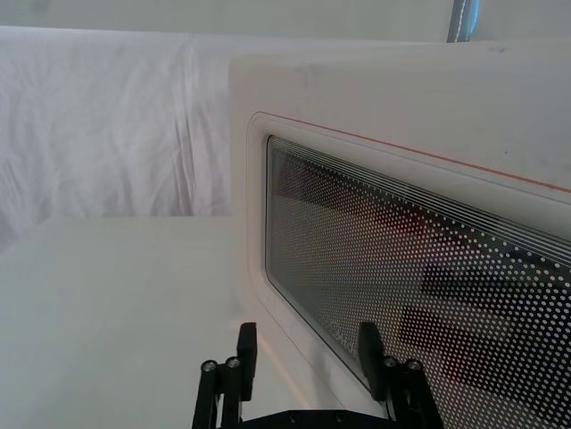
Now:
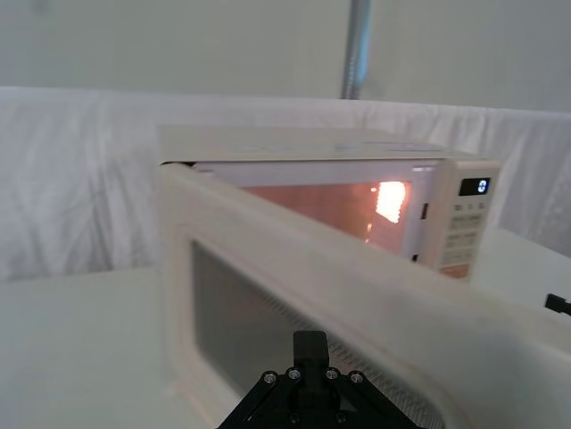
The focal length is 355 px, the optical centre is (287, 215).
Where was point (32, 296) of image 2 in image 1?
[118, 230]
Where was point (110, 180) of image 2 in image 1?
[195, 125]
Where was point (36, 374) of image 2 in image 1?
[111, 292]
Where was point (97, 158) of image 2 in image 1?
[184, 102]
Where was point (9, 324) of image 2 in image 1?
[95, 250]
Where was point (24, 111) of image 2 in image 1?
[121, 53]
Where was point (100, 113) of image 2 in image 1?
[188, 55]
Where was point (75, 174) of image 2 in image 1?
[163, 118]
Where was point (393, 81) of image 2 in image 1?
[513, 31]
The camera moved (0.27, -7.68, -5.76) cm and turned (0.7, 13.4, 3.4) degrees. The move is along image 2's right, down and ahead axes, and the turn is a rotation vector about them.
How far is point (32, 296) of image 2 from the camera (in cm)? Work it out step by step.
Same point in image 1: (118, 230)
Lens distortion: small
Corrected for the turn = (118, 230) rotated by (-0.7, -13.4, -3.4) degrees = (2, 251)
Parallax in y = 251 − 296 = -45 px
Pixels from centre = 251 − 215 = 36 px
Depth = (focal length × move down − pixels from centre × move ahead) ÷ parallax = (355 × (-7.68) − 36 × (-5.76)) ÷ (-45) = (-2726.4 − (-207.36)) ÷ (-45) = -2519.04 ÷ (-45) = 56.0 cm
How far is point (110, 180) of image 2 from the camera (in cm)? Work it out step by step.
Same point in image 1: (195, 125)
Lens distortion: small
Corrected for the turn = (195, 125) rotated by (-0.7, -13.4, -3.4) degrees = (93, 130)
Parallax in y = 130 − 180 = -50 px
Pixels from centre = 130 − 215 = -85 px
Depth = (focal length × move down − pixels from centre × move ahead) ÷ parallax = (355 × (-7.68) − (-85) × (-5.76)) ÷ (-50) = (-2726.4 − 489.6) ÷ (-50) = -3216 ÷ (-50) = 64.3 cm
